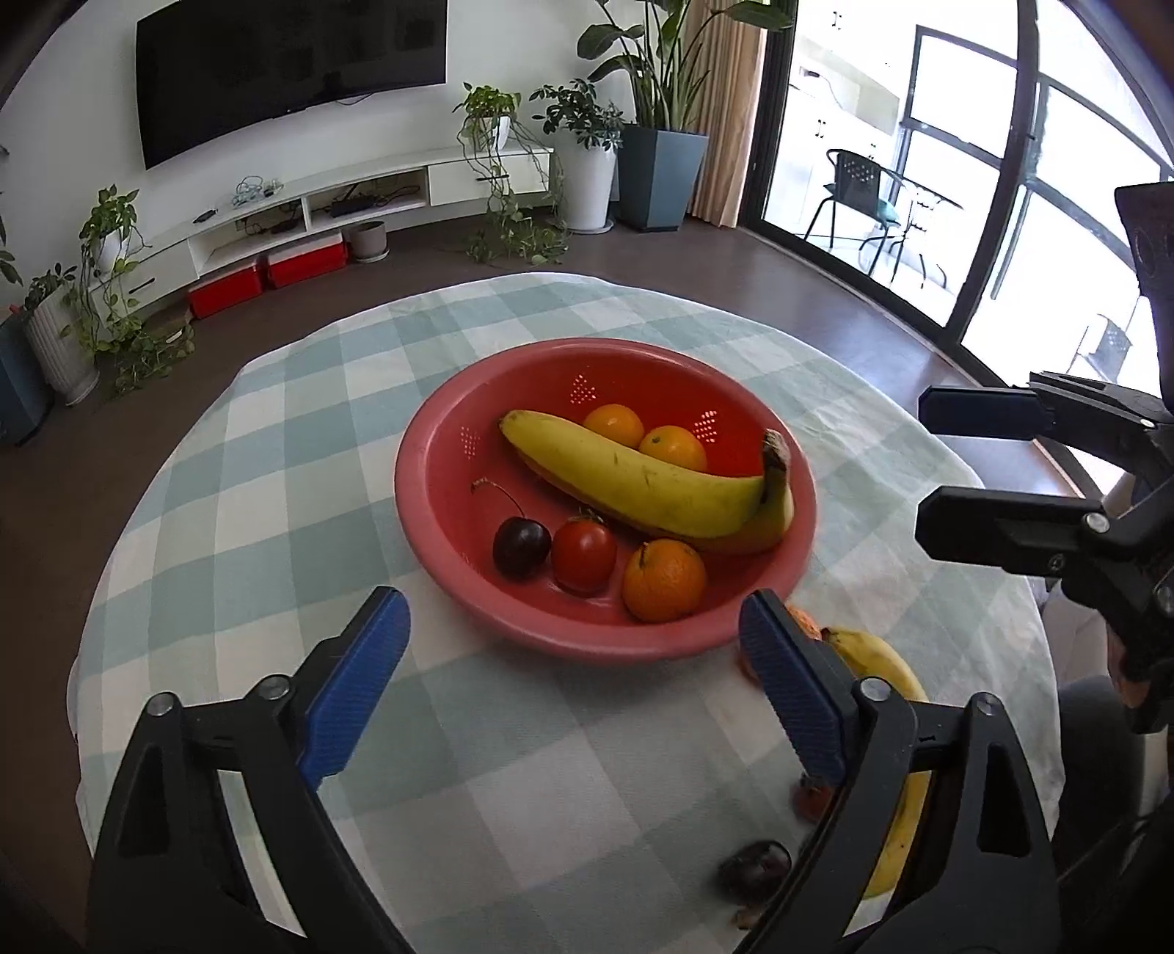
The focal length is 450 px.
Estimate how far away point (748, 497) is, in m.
0.179
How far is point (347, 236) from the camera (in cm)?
156.8
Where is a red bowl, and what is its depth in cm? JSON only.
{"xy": [441, 470], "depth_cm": 20.9}
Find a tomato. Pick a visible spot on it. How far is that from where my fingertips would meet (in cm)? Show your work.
Where the fingertips would meet: pixel (572, 588), depth ≈ 13.1 cm
Tomato: pixel (584, 555), depth ≈ 20.1 cm
Ahead = object depth - fingertip depth = 20.1 - 13.1 = 7.0 cm
Right of the fingertips ≈ 0.5 cm
Down from the fingertips ≈ 0.3 cm
Distance = √(ahead² + right² + down²) = √(7.0² + 0.5² + 0.3²) = 7.0 cm
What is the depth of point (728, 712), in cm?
17.5
